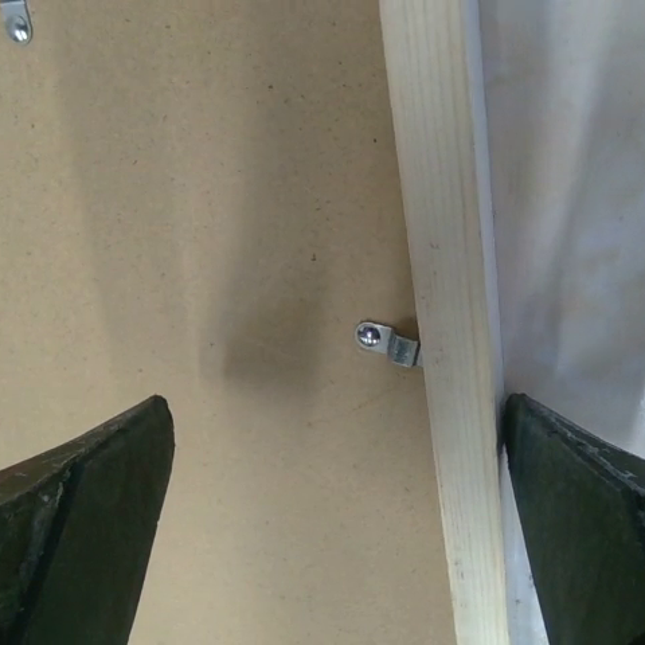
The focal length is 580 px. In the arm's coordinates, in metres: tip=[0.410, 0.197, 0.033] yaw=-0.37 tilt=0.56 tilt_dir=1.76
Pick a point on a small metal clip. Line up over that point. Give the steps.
Small metal clip: pixel (379, 339)
Going straight down, the gripper lands at: (352, 385)
Error right in the image ≈ 0.008 m
Error up in the image ≈ 0.016 m
Image right, in the arm's axes = (cos(yaw), sin(yaw)) = (cos(-0.37), sin(-0.37)) = (0.932, -0.362)
Image up, in the arm's axes = (-sin(yaw), cos(yaw)) = (0.362, 0.932)
Move = error right × image right + error up × image up = 0.008 × (0.932, -0.362) + 0.016 × (0.362, 0.932) = (0.013, 0.012) m
Target = tip + move = (0.410, 0.197) + (0.013, 0.012) = (0.423, 0.209) m
Distance to move = √(0.013² + 0.012²) = 0.018 m
Already lined up (within 0.02 m)? 0.018 < 0.02, so yes
